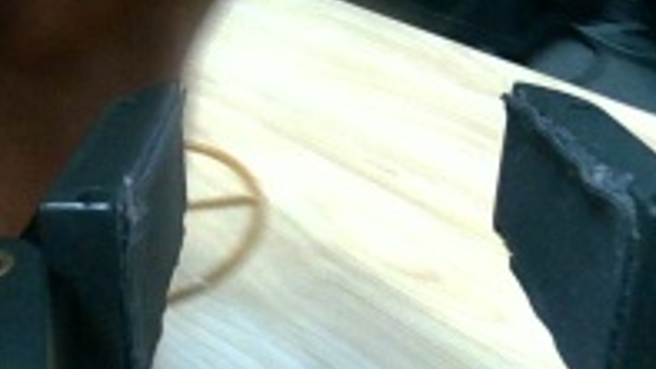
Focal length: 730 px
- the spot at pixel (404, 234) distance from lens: 17.1 inches.
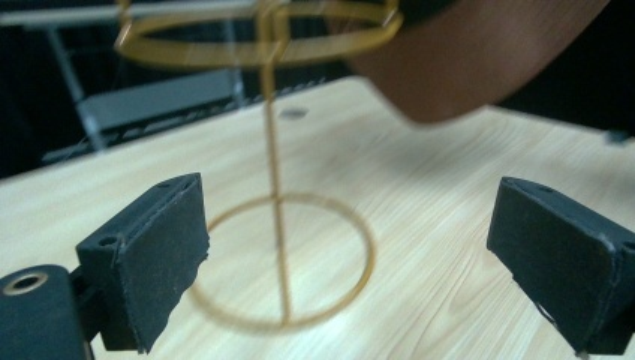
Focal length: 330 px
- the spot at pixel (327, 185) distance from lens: 14.8 inches.
